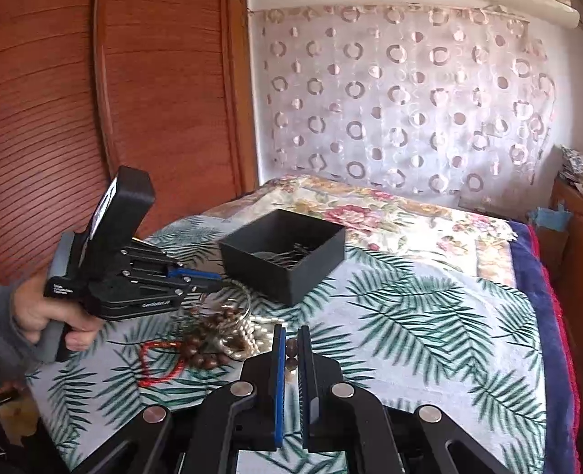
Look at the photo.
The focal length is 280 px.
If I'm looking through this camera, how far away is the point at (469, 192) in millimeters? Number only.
1748
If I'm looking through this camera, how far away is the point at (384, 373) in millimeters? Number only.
233
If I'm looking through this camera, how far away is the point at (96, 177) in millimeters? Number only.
832
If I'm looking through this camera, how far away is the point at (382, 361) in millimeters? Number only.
246
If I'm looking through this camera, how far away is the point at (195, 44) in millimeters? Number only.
1018
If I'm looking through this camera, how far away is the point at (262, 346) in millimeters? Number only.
275
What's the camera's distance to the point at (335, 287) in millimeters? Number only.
356
